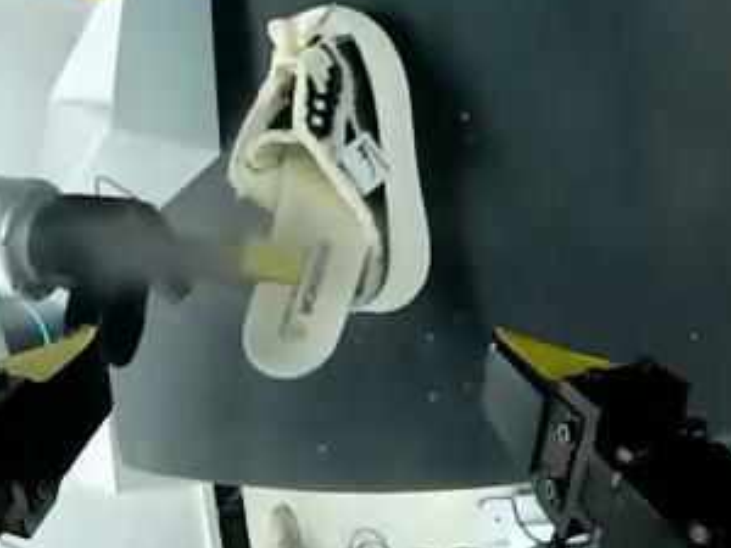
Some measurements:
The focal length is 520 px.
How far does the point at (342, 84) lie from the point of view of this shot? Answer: Around 14 inches
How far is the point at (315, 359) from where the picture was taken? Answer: Around 12 inches
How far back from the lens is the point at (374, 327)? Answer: Around 16 inches
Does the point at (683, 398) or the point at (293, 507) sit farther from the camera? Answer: The point at (293, 507)
